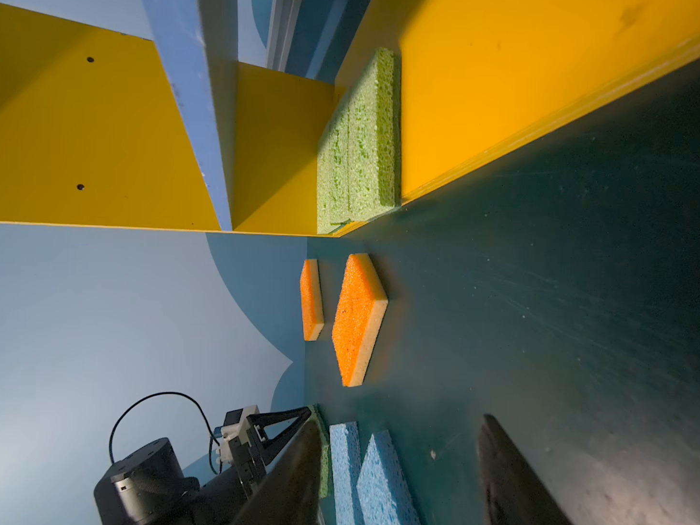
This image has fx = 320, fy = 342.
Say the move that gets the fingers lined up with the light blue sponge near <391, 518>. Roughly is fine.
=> Right: 0cm / down: 19cm
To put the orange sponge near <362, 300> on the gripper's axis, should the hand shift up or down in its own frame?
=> Down
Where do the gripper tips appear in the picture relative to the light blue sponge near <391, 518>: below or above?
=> Above
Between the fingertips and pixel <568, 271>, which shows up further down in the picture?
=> The fingertips
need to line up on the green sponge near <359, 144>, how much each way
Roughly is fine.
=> Left: 2cm / up: 4cm
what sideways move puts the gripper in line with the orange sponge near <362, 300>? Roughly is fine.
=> Left: 2cm
